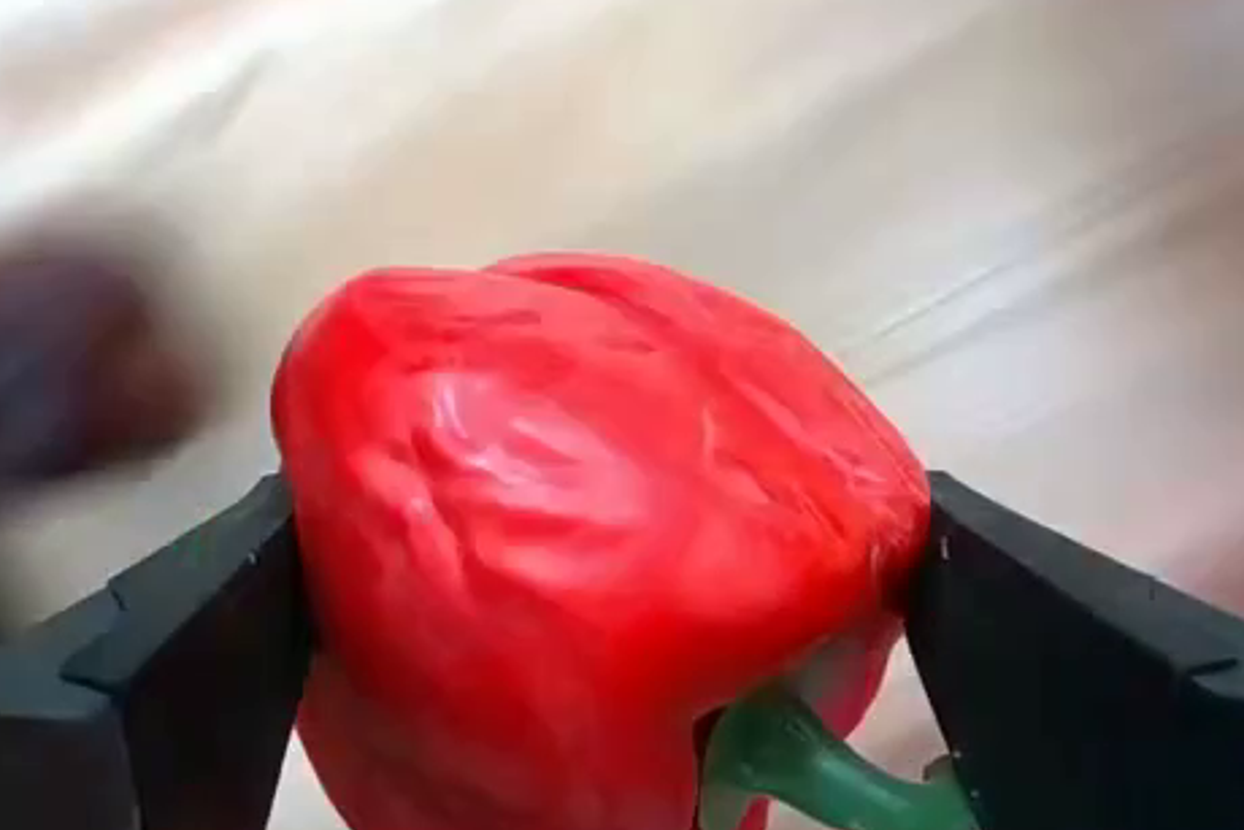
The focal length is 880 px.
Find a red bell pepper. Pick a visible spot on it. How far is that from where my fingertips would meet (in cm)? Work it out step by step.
Where the fingertips would meet: pixel (606, 522), depth ~ 11.0 cm
Red bell pepper: pixel (612, 487), depth ~ 8.2 cm
Forward = object depth - fingertip depth = 8.2 - 11.0 = -2.8 cm
Right of the fingertips ~ -0.2 cm
Down from the fingertips ~ -0.8 cm
Straight-line distance = sqrt(forward**2 + right**2 + down**2) = sqrt((-2.8)**2 + (-0.2)**2 + (-0.8)**2) = 2.9 cm
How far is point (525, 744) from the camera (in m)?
0.080
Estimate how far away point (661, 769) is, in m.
0.082
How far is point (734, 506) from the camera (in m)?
0.082
